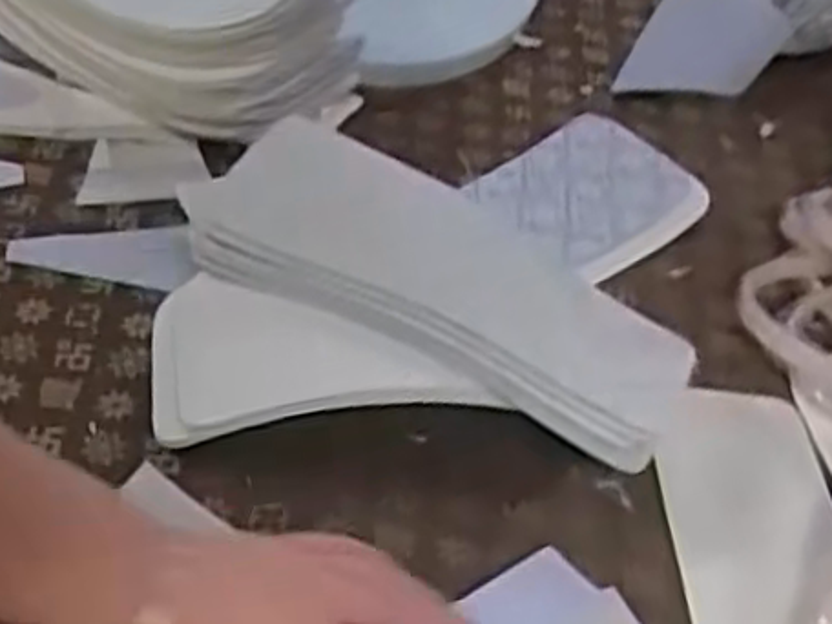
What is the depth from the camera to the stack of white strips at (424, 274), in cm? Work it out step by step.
Edge pixels: (152, 328), (696, 361)
Actual span across the view ~ 32.5 cm
Span in the image = sqrt((696 - 152)**2 + (361 - 328)**2) = 545 px
Focal length ~ 1180 px
Distance = focal length * actual span / span in the image = 1180 * 32.5 / 545 = 70.4 cm
